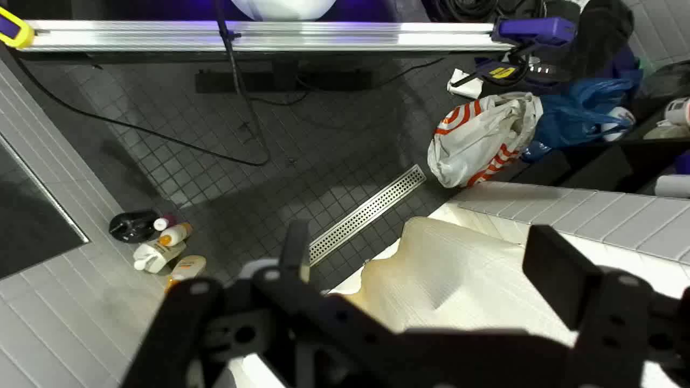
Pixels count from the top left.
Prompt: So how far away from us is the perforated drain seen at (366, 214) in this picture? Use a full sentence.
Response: The range from the camera to the perforated drain seen at (366, 214) is 148.6 cm.

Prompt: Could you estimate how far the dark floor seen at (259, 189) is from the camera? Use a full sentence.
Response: The dark floor seen at (259, 189) sits 143.1 cm from the camera.

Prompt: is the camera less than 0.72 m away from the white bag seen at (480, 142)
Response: Nope

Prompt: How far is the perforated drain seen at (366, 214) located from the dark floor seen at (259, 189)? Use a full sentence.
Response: As the crow flies, the perforated drain seen at (366, 214) to the dark floor seen at (259, 189) is 40.6 cm.

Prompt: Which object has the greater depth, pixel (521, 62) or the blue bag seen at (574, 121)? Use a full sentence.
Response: When pixel (521, 62) and the blue bag seen at (574, 121) are compared by camera distance, the farther is the blue bag seen at (574, 121).

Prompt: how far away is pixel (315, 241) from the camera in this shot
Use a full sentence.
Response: Pixel (315, 241) sits 146.7 cm from the camera.

